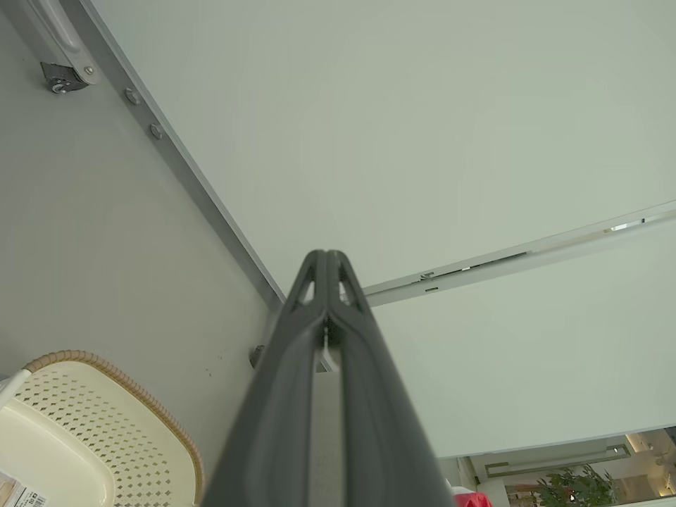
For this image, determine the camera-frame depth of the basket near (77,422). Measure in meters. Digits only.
0.435
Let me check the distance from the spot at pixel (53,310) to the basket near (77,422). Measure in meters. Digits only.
0.163
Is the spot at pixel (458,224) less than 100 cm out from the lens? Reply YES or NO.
YES.
